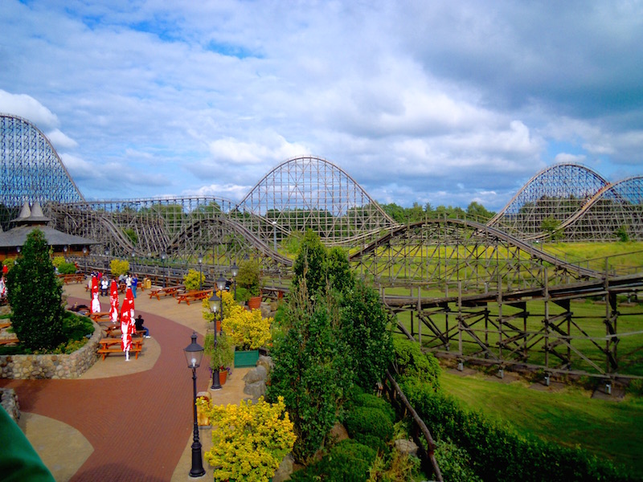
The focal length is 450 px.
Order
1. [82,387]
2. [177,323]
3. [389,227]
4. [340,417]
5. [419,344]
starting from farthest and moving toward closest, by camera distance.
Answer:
[389,227] > [177,323] > [419,344] > [82,387] > [340,417]

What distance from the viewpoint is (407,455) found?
8758 mm

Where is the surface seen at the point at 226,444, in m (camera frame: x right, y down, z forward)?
(-1.45, 3.10, 6.81)

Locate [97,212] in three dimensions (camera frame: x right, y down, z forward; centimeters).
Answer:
(-2001, -255, 4000)

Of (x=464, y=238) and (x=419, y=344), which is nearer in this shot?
(x=419, y=344)

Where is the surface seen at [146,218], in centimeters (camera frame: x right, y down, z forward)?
(-1486, -195, 3803)

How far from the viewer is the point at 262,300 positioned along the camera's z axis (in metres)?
23.5

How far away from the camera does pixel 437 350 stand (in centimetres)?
1476

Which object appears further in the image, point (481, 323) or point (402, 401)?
point (481, 323)

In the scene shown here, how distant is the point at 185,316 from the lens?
19.5m

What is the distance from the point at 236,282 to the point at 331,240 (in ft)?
44.8

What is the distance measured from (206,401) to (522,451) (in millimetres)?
5980

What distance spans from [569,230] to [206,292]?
32961 millimetres

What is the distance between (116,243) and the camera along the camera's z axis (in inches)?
1486

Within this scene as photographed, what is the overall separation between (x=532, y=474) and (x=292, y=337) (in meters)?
4.86

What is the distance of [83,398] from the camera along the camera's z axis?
10609 mm

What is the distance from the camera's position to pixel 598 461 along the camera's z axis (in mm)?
7078

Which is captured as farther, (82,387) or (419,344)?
(419,344)

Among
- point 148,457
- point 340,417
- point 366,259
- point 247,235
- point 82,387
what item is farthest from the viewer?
point 247,235

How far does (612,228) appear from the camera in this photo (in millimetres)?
42156

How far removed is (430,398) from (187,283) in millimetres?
16854

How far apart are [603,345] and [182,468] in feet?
50.7

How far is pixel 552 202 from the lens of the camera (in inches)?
1663
